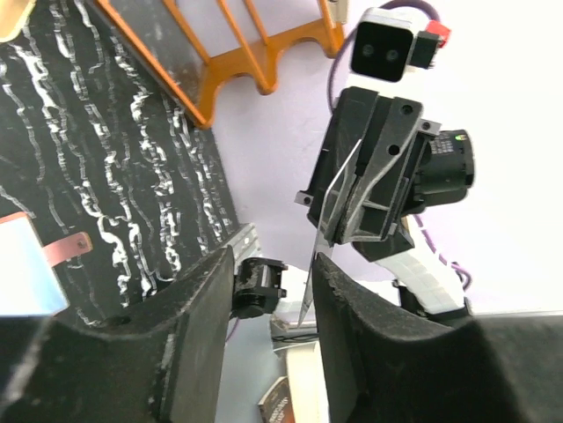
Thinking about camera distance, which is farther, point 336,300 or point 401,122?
point 401,122

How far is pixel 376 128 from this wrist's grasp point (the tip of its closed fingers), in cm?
14.7

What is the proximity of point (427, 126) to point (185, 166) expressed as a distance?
46.5cm

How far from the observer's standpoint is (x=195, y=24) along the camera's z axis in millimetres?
711

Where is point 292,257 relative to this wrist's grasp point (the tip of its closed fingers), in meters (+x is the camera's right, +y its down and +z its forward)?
(0.045, 0.089, 0.708)

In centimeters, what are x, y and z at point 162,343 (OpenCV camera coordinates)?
(-1.9, 2.2, 5.8)

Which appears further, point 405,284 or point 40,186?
point 405,284

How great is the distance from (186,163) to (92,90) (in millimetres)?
214

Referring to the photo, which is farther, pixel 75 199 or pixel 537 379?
pixel 75 199

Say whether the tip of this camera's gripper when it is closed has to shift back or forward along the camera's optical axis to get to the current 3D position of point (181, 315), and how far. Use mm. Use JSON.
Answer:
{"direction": "back", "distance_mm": 69}

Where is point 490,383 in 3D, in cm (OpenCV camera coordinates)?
(1.9, 1.5, 3.0)

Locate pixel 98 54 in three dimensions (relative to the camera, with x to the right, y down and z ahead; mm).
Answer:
(-239, -216, 462)

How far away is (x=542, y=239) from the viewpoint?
68.6cm

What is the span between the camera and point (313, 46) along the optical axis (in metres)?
0.699

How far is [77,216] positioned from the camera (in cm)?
38.8

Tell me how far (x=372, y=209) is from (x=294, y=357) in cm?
75.6

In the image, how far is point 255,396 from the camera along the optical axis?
728 millimetres

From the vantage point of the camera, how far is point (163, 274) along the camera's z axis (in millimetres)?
512

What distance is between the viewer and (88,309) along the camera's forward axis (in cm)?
37.9

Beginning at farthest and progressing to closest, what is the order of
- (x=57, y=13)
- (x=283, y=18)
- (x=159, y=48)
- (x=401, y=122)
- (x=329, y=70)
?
(x=329, y=70), (x=283, y=18), (x=159, y=48), (x=57, y=13), (x=401, y=122)

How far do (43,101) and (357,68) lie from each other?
0.333 metres

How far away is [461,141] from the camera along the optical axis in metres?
0.293

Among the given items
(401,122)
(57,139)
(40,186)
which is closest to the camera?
(401,122)

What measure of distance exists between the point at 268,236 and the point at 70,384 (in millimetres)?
819

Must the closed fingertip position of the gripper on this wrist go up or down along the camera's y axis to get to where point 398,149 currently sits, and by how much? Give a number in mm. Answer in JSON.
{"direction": "up", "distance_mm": 62}

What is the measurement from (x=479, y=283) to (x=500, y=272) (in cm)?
4.8

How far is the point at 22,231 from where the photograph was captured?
303mm
